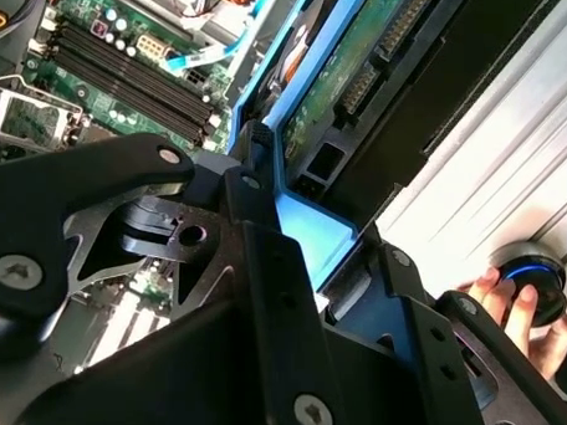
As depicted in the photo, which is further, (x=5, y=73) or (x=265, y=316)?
(x=5, y=73)

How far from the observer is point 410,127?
0.398ft

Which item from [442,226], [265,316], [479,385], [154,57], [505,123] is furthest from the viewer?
[442,226]

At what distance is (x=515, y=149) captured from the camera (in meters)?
0.420

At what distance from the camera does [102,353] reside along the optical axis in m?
0.417

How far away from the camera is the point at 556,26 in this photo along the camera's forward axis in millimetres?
373

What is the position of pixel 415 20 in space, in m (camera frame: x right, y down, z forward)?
(0.030, -0.043, 0.111)

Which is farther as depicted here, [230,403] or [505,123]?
[505,123]

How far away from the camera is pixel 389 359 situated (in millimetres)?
94

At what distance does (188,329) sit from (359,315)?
0.182ft

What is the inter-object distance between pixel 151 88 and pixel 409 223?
0.257 metres

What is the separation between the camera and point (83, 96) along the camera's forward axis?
0.393m

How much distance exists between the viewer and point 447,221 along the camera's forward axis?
45.7 cm

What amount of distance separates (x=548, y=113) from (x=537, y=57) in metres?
0.048

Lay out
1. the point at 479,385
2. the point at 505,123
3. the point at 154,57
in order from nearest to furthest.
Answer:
the point at 479,385, the point at 154,57, the point at 505,123

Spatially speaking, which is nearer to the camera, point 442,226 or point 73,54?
point 73,54

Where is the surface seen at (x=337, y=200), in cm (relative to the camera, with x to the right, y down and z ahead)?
(1.5, -0.3, 13.4)

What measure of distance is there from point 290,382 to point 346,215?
0.238ft

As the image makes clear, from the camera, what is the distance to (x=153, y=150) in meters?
0.108

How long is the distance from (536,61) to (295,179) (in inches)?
13.15

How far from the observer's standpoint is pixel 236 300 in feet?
0.277

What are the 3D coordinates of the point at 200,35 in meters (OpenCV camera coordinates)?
(-0.064, -0.137, 0.375)

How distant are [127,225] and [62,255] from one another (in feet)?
0.110
